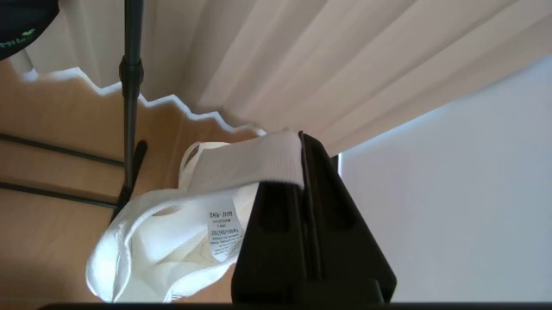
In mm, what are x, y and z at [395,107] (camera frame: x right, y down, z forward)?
(486, -197, 1130)

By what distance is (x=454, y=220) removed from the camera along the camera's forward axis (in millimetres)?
913

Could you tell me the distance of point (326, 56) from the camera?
0.931 m

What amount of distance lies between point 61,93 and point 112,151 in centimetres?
31.8

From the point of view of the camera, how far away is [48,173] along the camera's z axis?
1.037 metres

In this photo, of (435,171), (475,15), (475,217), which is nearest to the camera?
(475,15)

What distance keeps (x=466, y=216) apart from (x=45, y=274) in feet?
4.631

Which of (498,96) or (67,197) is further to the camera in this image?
(67,197)

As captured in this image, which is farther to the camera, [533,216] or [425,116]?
[425,116]

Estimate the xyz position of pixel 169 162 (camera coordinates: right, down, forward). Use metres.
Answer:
(-0.475, 0.030, 1.251)

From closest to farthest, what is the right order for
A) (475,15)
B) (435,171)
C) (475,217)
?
(475,15) < (475,217) < (435,171)

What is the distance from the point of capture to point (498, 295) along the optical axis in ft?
2.486

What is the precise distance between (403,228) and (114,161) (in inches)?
46.94

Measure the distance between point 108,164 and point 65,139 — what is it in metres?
0.183

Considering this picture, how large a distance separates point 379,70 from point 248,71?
471 mm

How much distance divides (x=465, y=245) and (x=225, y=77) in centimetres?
101.5

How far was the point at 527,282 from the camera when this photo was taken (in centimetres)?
71.0

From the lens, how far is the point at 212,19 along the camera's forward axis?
86.8 centimetres

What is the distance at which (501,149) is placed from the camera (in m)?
0.835

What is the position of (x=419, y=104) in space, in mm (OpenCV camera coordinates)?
(559, -199, 1080)

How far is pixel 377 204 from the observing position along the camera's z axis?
4.058 ft

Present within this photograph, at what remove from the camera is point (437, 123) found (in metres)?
1.051

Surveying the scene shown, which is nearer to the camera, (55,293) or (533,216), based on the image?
(533,216)
